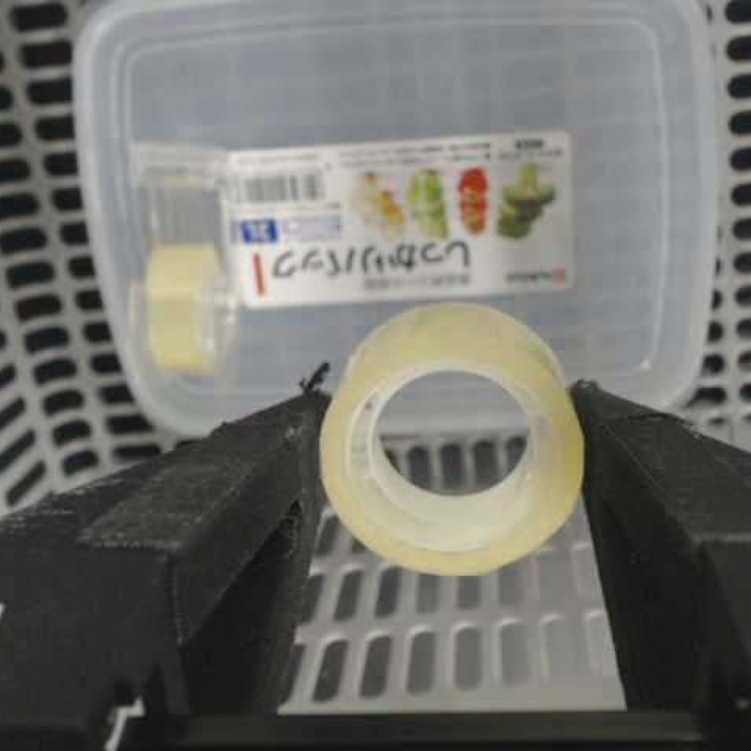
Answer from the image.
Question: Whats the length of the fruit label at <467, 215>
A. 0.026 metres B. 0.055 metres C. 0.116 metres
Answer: C

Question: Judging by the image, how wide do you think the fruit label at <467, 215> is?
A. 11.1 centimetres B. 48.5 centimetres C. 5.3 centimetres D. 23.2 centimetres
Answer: C

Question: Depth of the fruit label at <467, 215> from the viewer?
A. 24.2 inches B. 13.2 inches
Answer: B

